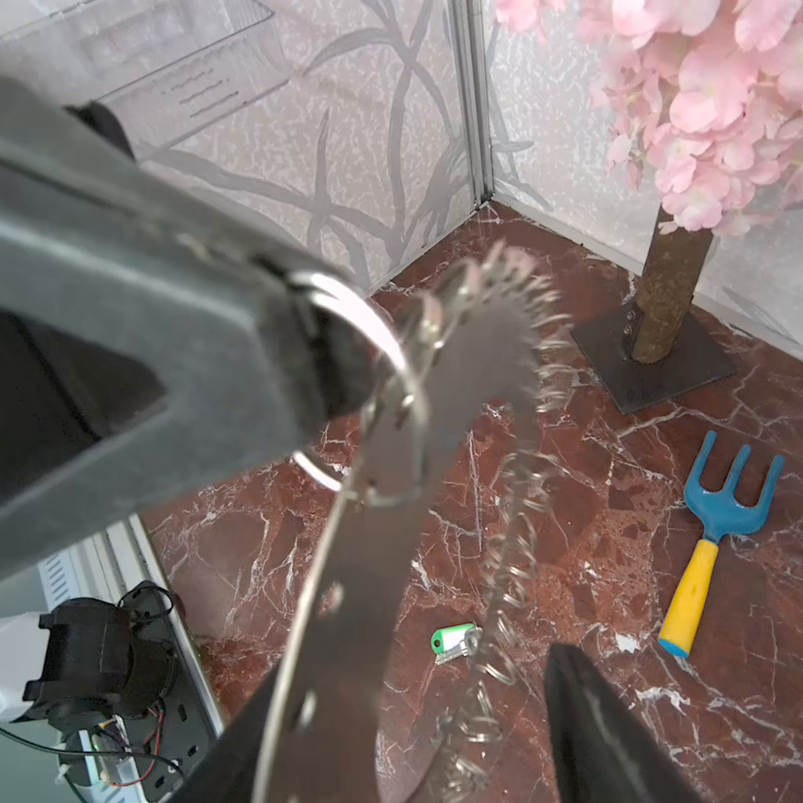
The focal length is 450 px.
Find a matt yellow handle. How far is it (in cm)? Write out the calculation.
Location: (679, 628)
Edge pixels: (671, 652), (708, 540)
Span in pixels = sqrt((708 - 671)^2 + (652 - 540)^2) = 118 px
Actual span ≈ 10.4 cm
Depth = focal length * actual span / span in pixels = 450 * 10.4 / 118 = 39.7 cm
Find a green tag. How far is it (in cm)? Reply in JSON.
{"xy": [447, 637], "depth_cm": 44.5}
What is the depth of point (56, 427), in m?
0.076
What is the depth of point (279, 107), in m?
0.553
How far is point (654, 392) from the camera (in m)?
0.534
